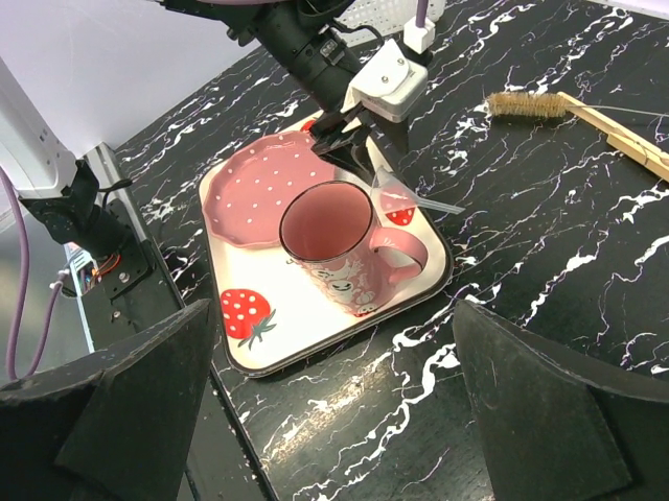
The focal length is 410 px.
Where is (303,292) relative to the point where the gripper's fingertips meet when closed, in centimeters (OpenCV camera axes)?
(-3.8, 2.4, 31.8)

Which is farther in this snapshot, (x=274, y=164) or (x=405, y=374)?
(x=274, y=164)

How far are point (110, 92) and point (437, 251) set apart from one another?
70.2 cm

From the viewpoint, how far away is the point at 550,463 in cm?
8.1

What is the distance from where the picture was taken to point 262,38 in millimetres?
360

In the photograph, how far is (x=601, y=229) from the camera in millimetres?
399

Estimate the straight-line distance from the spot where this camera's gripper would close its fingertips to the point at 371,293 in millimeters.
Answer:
248

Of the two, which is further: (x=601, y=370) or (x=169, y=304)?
(x=169, y=304)

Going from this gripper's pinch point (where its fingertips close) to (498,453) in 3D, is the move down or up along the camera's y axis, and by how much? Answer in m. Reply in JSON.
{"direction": "down", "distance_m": 0.034}

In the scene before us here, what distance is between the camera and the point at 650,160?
403 mm

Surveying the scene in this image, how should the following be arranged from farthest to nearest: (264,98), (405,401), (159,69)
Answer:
(159,69) > (264,98) > (405,401)

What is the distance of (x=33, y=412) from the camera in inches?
2.37

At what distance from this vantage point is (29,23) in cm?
65.0

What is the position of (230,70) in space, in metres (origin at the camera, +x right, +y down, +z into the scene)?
(-0.213, -0.364, 0.801)

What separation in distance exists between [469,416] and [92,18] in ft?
2.71

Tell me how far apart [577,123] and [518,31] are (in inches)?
8.15

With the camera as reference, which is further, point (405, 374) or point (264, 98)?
point (264, 98)

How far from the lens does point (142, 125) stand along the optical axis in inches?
32.79

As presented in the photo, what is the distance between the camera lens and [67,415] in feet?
0.22

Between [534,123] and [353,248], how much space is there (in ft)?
1.04

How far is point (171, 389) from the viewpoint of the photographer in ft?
0.35

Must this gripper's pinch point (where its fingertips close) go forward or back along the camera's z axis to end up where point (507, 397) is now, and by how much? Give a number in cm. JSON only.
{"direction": "back", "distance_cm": 4.8}

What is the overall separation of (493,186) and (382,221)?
5.24 inches

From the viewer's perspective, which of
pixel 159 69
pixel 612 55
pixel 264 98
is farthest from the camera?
pixel 159 69

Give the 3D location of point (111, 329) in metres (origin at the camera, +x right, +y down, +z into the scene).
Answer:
(-0.299, 0.098, 0.534)

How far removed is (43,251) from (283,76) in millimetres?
509

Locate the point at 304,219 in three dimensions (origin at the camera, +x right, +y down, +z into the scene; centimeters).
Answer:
(-3.2, -3.3, 38.4)
